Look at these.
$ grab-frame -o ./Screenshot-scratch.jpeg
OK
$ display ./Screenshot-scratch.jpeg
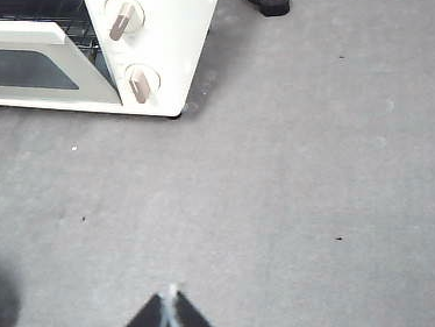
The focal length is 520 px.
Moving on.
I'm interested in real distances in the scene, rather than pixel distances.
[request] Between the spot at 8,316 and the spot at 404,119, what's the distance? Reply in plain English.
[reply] About 43.8 cm, straight-line.
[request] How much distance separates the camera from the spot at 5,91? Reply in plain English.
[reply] Close to 58.3 cm.
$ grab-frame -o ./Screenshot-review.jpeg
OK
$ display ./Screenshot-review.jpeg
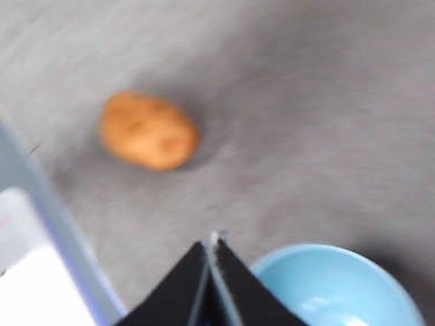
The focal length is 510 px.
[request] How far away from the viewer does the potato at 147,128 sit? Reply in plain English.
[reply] Estimated at 42.1 cm.
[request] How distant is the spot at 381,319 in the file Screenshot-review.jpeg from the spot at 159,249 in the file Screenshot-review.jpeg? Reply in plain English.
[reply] roughly 18.7 cm
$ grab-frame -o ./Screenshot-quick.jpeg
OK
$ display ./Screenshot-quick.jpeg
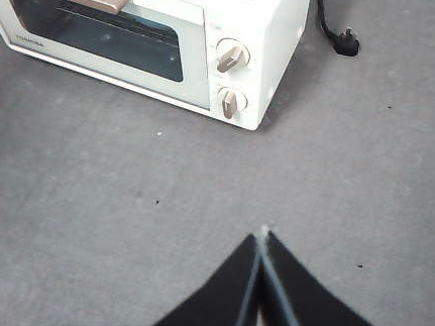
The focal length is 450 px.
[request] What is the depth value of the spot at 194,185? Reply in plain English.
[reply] Its depth is about 56.6 cm.
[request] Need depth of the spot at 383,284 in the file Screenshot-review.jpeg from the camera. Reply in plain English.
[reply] About 31.8 cm from the camera.
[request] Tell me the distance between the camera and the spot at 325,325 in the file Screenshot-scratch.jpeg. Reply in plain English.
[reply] 43.3 cm.
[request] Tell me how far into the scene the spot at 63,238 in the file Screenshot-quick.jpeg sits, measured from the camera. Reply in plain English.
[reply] I'd estimate 53.0 cm.
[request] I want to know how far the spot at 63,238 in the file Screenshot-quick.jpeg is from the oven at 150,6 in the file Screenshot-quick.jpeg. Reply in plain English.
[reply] Approximately 27.1 cm.
